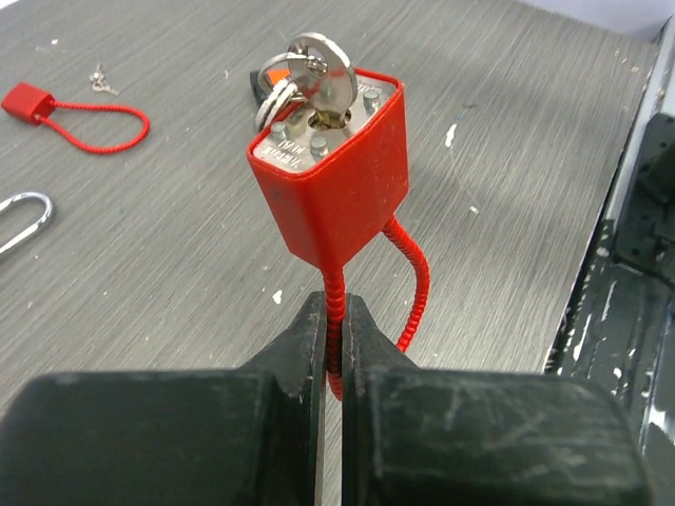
**Question:** Tell me the distance between pixel (540,105) and the red lock at pixel (338,178). Report lengths in mm. Return JSON.
**Answer:** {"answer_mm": 437}

**Question:** Can you tell me which is farther away, pixel (37,151) or the red lock at pixel (338,178)? Return JSON.
**Answer:** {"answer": "pixel (37,151)"}

**Question:** From the camera's viewpoint, is the key at pixel (316,70) closer in than pixel (374,19)? Return JSON.
**Answer:** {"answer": true}

**Question:** Pixel (540,105) is less than 1000 millimeters from camera, true? Return JSON.
**Answer:** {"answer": true}

**Question:** I'd like the distance from the camera to pixel (16,365). Report lengths in mm. Return JSON.
**Answer:** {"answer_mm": 283}

**Question:** Taking 800 millimeters as the threshold, is pixel (473,274) beyond it from the camera? Return JSON.
**Answer:** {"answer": false}

